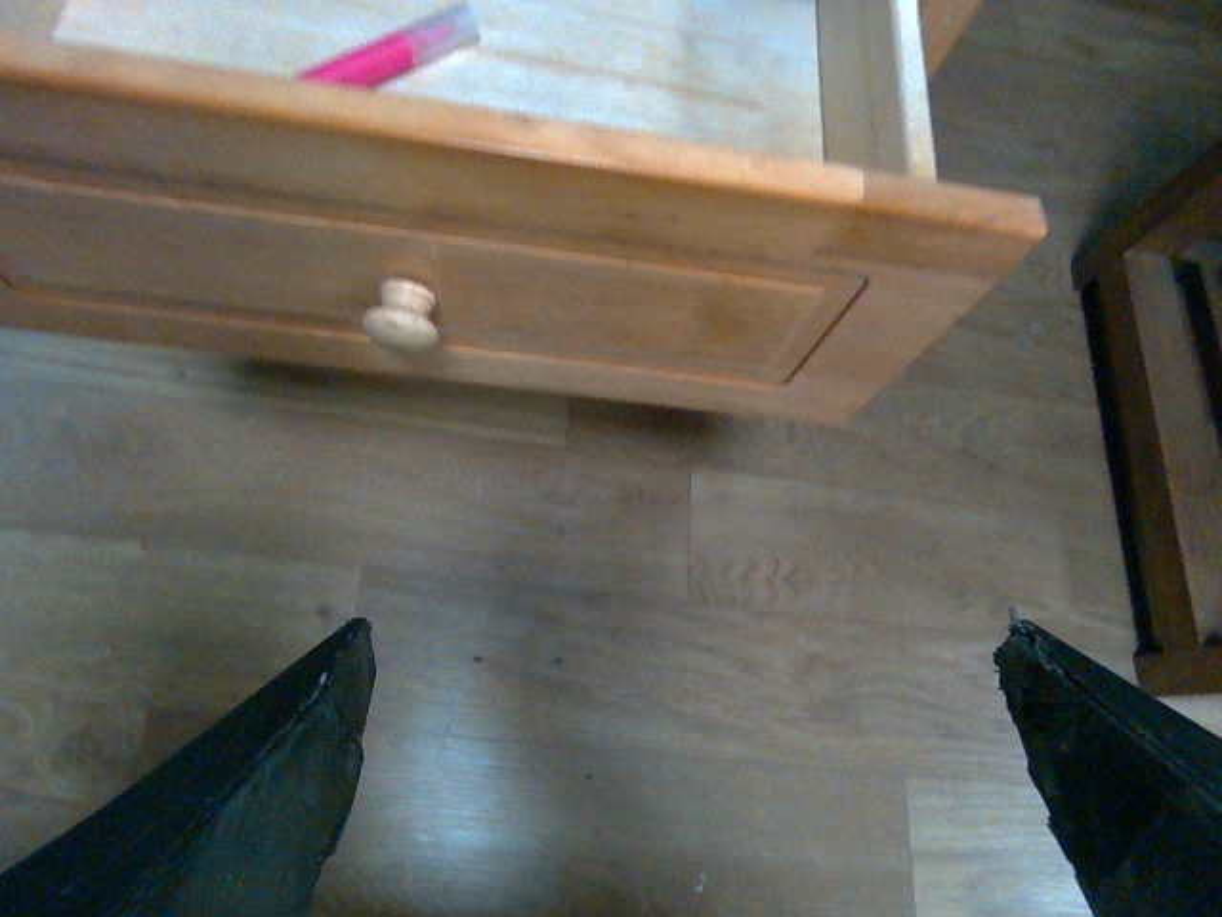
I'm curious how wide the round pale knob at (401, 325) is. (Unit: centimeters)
2.0 cm
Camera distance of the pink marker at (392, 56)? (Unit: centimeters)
31.6 cm
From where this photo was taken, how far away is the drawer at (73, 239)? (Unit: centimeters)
23.8 cm
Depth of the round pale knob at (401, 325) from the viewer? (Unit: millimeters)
245 mm
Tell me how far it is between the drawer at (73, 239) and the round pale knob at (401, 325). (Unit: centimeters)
10.6 cm
